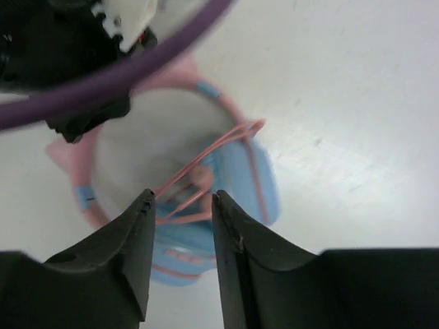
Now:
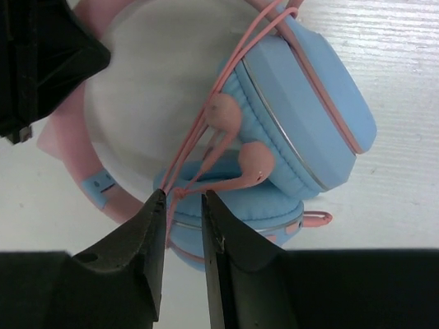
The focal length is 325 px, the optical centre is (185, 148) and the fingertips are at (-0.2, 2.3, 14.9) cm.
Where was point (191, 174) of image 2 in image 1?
[167, 209]
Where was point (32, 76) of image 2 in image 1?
[97, 109]
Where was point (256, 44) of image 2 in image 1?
[229, 142]
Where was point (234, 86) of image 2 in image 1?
[209, 160]
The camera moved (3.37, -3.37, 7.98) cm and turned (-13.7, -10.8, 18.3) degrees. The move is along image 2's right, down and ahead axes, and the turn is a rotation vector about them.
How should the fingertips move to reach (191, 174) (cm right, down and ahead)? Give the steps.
Match in image 1: (167, 209)
Lens distortion: small
Corrected for the turn = (167, 209) rotated by (13.7, 10.8, -18.3) degrees = (235, 125)
Disparity in y = 125 - 174 = -49 px
Pixels from centre = 125 - 148 = -23 px
Depth = (focal length · move down - pixels from centre · move ahead) / disparity = (325 · (-3.37) - (-23) · 7.98) / (-49) = (-1095.25 - (-183.54)) / (-49) = -911.71 / (-49) = 18.6 cm
Right of the camera = (x - centre x) · depth / focal length = (191 - 185) · 18.6 / 325 = 0.3 cm
Down from the camera = (y - centre y) · depth / focal length = (174 - 148) · 18.6 / 325 = 1.5 cm
From the fingertips = (right, down, depth) - fingertips = (0.3, 1.5, 18.6) - (-0.2, 2.3, 14.9) = (0.5, -0.8, 3.7) cm
If I closed now, would that point be between the fingertips? no
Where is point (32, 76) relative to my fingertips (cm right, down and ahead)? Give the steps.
Match in image 1: (97, 109)
Lens distortion: small
Corrected for the turn = (97, 109) rotated by (13.7, 10.8, -18.3) degrees = (137, 51)
Disparity in x = 137 - 32 = 105 px
Pixels from centre = 137 - 185 = -48 px
Depth = (focal length · move right - pixels from centre · move ahead) / disparity = (325 · 3.37 - (-48) · 7.98) / 105 = (1095.25 - (-383.04)) / 105 = 1478.29 / 105 = 14.1 cm
Right of the camera = (x - centre x) · depth / focal length = (32 - 185) · 14.1 / 325 = -6.6 cm
Down from the camera = (y - centre y) · depth / focal length = (76 - 148) · 14.1 / 325 = -3.1 cm
From the fingertips = (right, down, depth) - fingertips = (-6.6, -3.1, 14.1) - (-0.2, 2.3, 14.9) = (-6.4, -5.4, -0.8) cm
If I closed now, would that point be between the fingertips? no
